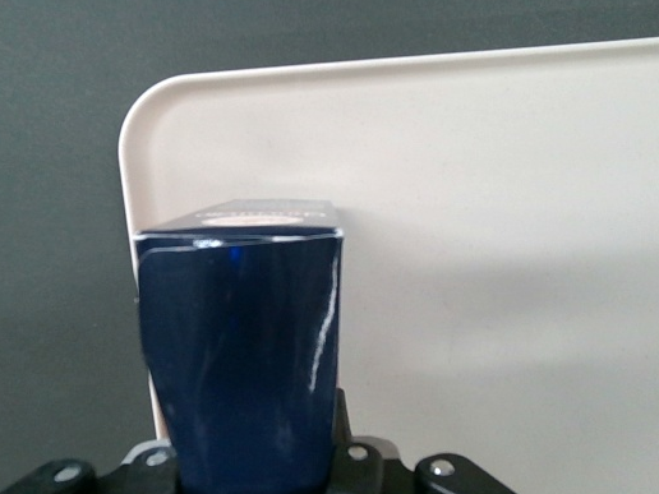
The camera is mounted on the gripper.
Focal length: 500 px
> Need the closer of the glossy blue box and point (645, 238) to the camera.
The glossy blue box, I think.
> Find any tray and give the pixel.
(505, 255)
